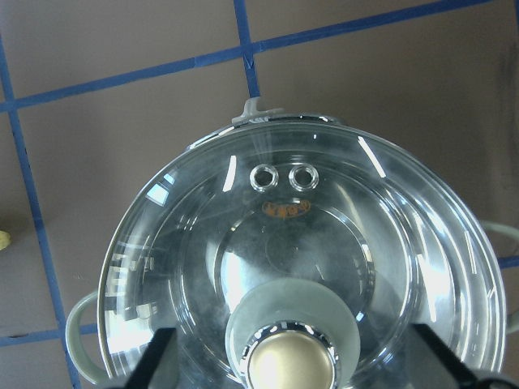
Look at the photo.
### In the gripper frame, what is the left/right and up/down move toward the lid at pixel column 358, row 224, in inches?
It's 2.5 in right and 0.9 in up in the gripper's frame.

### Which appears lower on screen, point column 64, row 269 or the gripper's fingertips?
In the camera image, the gripper's fingertips appear lower than point column 64, row 269.

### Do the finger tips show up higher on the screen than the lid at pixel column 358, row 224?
No.

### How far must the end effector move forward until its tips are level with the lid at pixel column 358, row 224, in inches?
About 5.3 in along the axis.

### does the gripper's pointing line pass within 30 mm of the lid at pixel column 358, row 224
No

